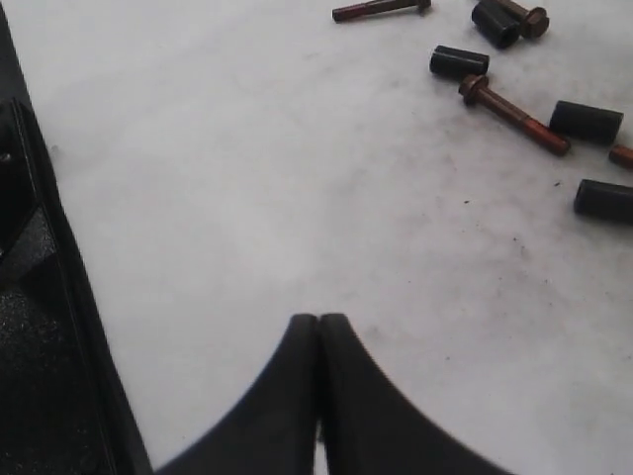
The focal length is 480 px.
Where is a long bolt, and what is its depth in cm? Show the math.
Pixel: (476, 91)
Opposite edges: (462, 82), (568, 142)
Span in pixels = sqrt((568 - 462)**2 + (142 - 82)**2) = 122 px
Actual span ~ 7.5 cm
Distance from the camera = focal length * actual span / span in pixels = 480 * 7.5 / 122 = 29.5 cm
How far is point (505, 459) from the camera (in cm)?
20.7
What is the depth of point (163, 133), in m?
0.36
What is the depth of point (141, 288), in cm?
28.8
